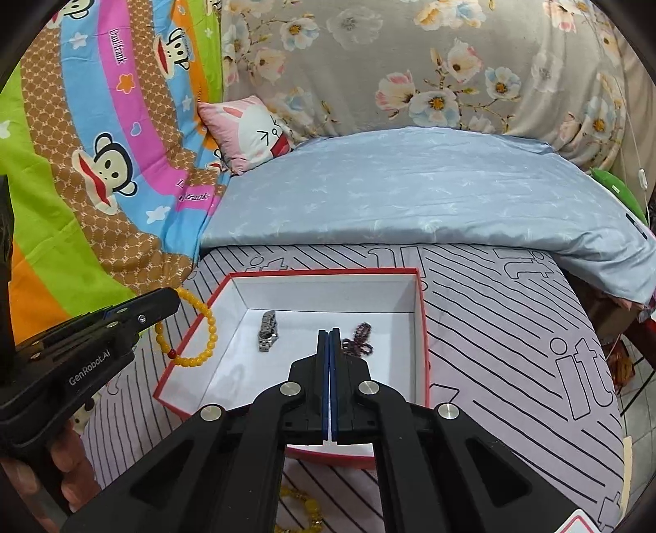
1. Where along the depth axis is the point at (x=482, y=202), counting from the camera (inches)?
16.1 inches.
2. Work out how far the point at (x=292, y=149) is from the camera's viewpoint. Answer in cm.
109.1 centimetres.
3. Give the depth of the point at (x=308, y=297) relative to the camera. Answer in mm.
302 millimetres.
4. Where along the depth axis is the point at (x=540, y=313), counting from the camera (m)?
0.232 metres.
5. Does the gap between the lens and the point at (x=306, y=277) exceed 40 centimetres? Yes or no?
No.
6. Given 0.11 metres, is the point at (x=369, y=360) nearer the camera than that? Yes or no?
No.
